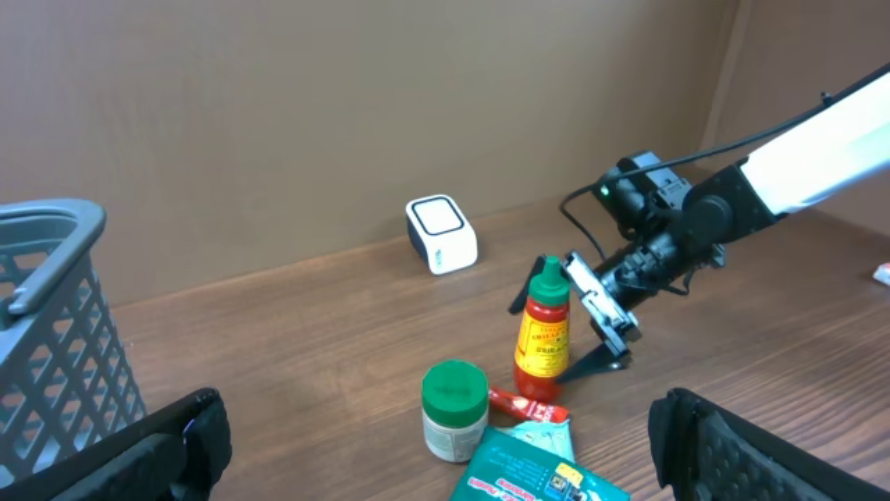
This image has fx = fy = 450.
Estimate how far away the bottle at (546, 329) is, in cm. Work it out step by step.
Actual size ~ 4.9 cm
Opposite edges: (521, 327), (568, 331)
Size in the image = sqrt((568 - 521)**2 + (331 - 327)**2) = 47 px
Depth = focal length * actual size / size in the image = 450 * 4.9 / 47 = 46.9 cm
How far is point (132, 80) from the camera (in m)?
0.57
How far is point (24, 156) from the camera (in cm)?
56.2
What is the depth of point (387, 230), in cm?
83.6
